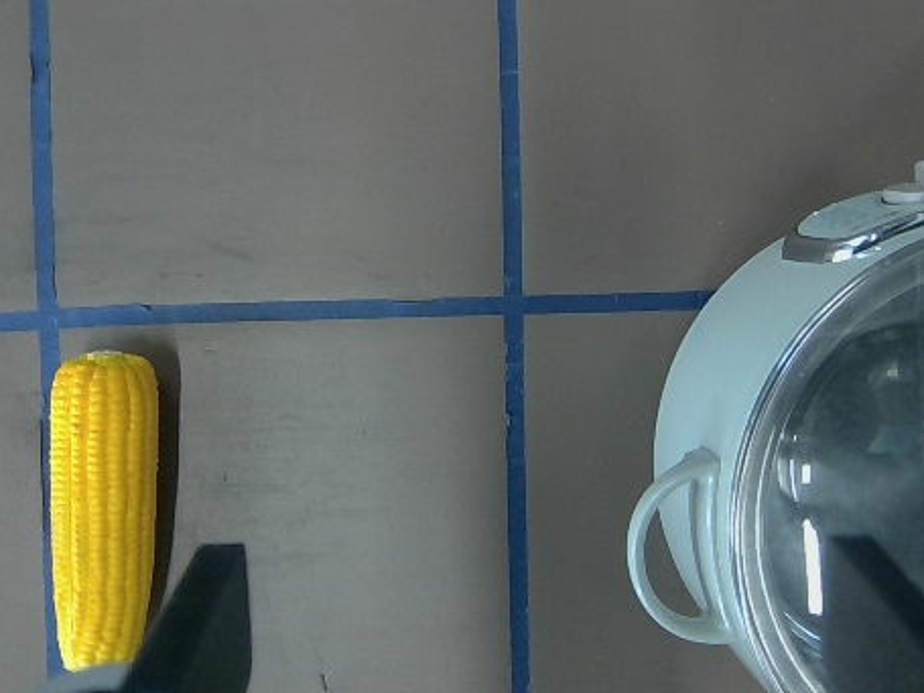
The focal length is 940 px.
Query: If the corn at 106,507 and the lid at 906,446 are sorted by x with reverse=False, which ends up last, the corn at 106,507 or the lid at 906,446?
Result: The lid
Query: If a finger tracing straight across the picture must touch the corn at 106,507 before the lid at 906,446, does it start from the right or left?
Result: Left
